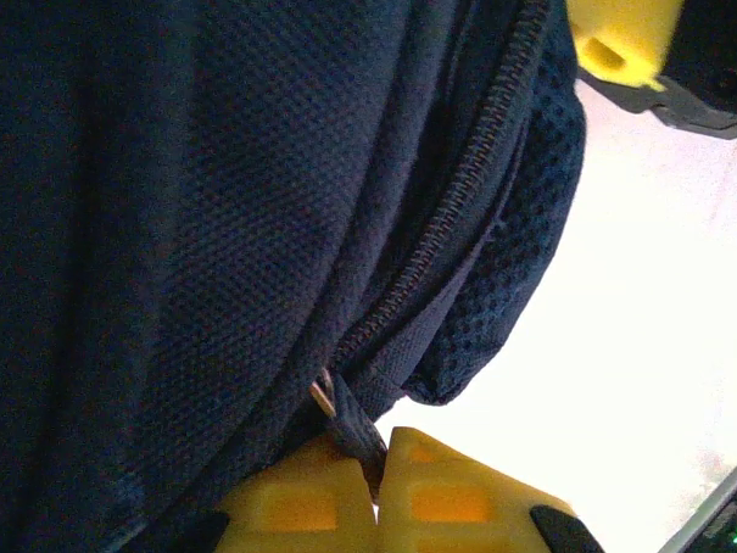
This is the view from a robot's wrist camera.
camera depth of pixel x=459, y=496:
0.071 metres
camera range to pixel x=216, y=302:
0.063 metres
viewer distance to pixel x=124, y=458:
0.062 metres
